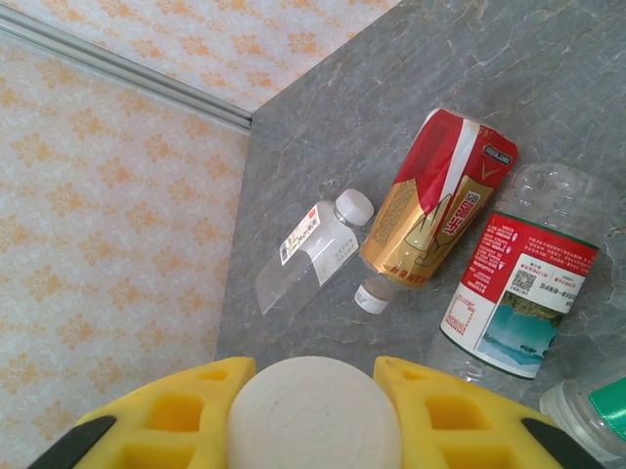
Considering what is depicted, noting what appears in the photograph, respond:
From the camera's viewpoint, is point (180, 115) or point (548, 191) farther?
point (180, 115)

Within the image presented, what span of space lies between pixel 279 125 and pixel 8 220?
0.460 metres

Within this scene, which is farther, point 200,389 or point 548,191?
point 548,191

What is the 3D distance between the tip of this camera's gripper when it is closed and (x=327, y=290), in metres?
0.377

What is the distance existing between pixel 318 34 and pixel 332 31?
23 mm

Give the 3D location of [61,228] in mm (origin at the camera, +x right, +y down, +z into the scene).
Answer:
(-429, -5, 636)

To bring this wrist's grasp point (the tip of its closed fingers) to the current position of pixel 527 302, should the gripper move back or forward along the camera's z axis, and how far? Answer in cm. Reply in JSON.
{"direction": "forward", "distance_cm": 13.2}

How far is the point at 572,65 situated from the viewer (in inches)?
11.21

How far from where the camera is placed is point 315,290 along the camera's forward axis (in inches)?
18.96

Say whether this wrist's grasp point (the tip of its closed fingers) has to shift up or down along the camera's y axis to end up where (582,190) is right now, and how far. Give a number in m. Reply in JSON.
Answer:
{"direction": "up", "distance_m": 0.059}

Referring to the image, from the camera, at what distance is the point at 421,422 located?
0.062 meters

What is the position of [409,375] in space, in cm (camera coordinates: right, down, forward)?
(1.9, 3.0, 8.0)

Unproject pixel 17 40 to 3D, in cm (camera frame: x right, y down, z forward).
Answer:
(-49.0, -31.2, 62.0)

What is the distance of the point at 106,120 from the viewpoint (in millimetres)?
690

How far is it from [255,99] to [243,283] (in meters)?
0.377

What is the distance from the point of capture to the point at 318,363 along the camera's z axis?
0.242ft

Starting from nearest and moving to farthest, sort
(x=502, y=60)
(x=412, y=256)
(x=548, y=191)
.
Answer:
(x=548, y=191) → (x=412, y=256) → (x=502, y=60)

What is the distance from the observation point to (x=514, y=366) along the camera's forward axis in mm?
231

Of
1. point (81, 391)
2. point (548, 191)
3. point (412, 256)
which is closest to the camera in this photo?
point (548, 191)

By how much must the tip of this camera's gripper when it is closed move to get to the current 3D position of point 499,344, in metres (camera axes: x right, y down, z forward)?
(0.111, 0.034, 0.138)

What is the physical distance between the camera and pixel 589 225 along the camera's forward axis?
220 millimetres

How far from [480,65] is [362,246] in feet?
0.664

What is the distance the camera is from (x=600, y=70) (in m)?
0.269

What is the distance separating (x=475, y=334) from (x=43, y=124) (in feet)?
2.381

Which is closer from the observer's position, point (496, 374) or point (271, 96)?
point (496, 374)

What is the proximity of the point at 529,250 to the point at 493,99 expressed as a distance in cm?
17.1

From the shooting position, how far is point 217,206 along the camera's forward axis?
80.5cm
